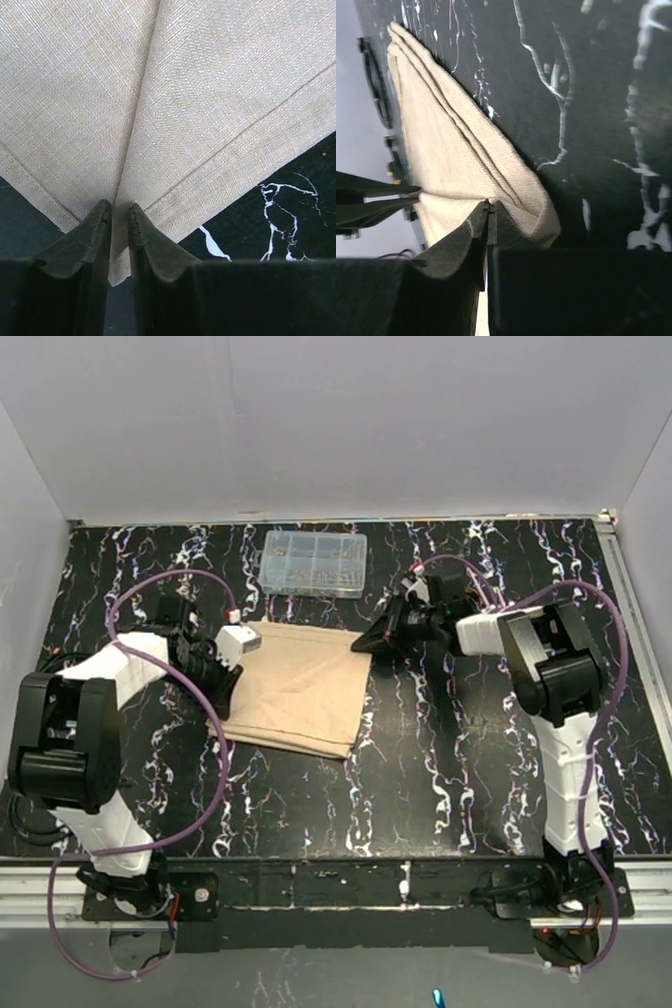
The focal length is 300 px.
Compute the distance between the fingertips and the napkin at pixel (x=78, y=91). (Unit: inches) -> about 2.3 inches
